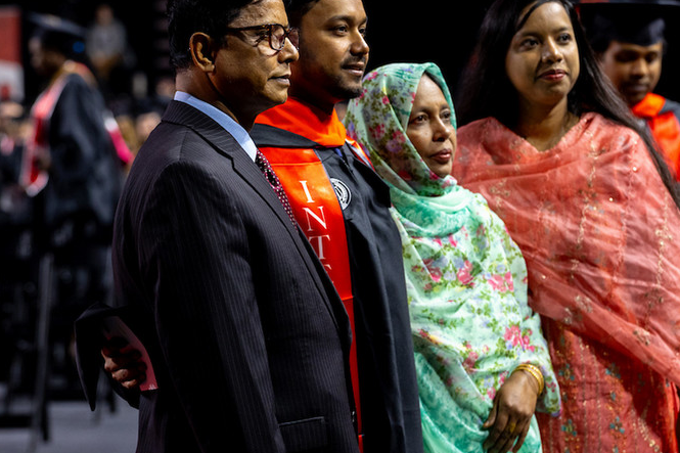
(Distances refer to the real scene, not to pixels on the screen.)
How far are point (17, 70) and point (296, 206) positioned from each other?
13773mm

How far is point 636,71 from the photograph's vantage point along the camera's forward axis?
128 inches

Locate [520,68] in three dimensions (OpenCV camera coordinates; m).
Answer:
(0.35, -0.31, 2.46)

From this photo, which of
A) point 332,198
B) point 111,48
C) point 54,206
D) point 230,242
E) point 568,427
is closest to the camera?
point 230,242

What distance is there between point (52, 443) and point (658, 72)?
3.56 meters

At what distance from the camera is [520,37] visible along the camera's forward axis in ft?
8.11

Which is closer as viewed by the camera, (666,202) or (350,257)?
(350,257)

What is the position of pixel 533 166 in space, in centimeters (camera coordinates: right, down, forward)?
(37, -12, 246)

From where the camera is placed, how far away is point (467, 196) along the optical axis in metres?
2.31

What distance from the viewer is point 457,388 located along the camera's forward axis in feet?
7.19

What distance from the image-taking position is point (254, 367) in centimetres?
165

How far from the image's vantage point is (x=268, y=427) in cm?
164

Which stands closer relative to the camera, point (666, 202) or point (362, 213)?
point (362, 213)

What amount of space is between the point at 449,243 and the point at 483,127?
16.4 inches

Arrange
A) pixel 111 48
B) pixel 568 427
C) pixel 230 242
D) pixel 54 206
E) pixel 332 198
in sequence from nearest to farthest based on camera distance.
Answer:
pixel 230 242
pixel 332 198
pixel 568 427
pixel 54 206
pixel 111 48

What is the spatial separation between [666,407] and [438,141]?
701 mm

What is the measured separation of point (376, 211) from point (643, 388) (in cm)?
70

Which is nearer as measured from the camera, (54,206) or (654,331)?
(654,331)

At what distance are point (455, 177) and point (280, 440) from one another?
972 millimetres

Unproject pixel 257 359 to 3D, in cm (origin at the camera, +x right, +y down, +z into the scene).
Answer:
(-11, 17, 166)

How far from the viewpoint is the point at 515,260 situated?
236 centimetres

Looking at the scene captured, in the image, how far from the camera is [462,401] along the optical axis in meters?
2.20

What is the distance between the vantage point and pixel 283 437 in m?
1.72
